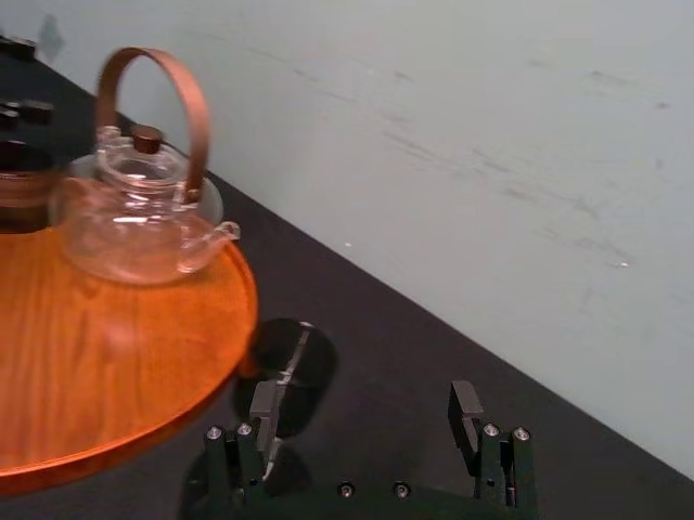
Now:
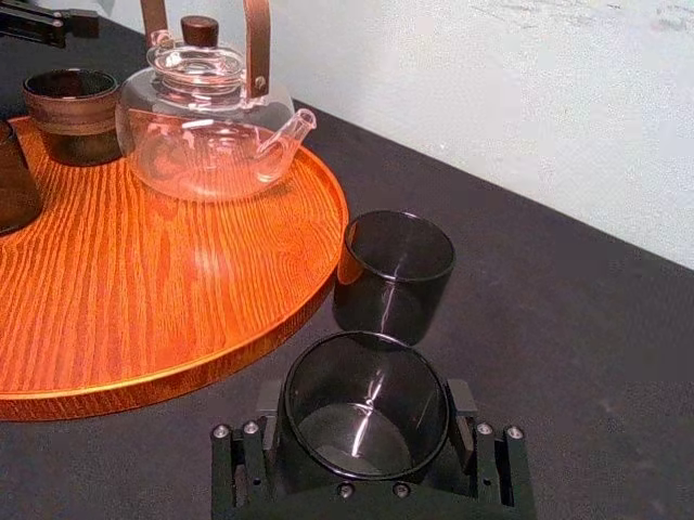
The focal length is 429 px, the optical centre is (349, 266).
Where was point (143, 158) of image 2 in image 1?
[72, 240]
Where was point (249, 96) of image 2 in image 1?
[182, 202]
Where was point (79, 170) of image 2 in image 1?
[5, 237]
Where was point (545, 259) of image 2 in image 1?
[418, 359]
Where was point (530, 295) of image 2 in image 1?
[400, 391]
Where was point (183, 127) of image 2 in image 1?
[116, 220]
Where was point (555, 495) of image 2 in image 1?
out of view
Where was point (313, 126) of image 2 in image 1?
[236, 236]
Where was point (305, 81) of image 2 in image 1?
[236, 167]
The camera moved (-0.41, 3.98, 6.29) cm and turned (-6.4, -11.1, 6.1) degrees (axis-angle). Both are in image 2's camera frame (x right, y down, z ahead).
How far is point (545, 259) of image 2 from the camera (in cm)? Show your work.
Same point in image 1: (418, 359)
Lens distortion: small
Without the rotation = (418, 359) rotated by (6.4, 11.1, -6.1) degrees = (513, 301)
Shift in y = 301 - 259 = 42 px
Pixels from centre = 301 - 266 = 35 px
Depth = (focal length · move down - pixels from centre · move ahead) / shift = (429 · 3.98 - 35 · 6.29) / 42 = (1707.42 - 220.15) / 42 = 1487.27 / 42 = 35.4 cm
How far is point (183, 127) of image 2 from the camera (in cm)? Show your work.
Same point in image 1: (116, 220)
Lens distortion: small
Without the rotation = (116, 220) rotated by (6.4, 11.1, -6.1) degrees = (206, 196)
Shift in y = 196 - 127 = 69 px
Pixels from centre = 196 - 266 = -70 px
Depth = (focal length · move down - pixels from centre · move ahead) / shift = (429 · 3.98 - (-70) · 6.29) / 69 = (1707.42 - (-440.3)) / 69 = 2147.72 / 69 = 31.1 cm
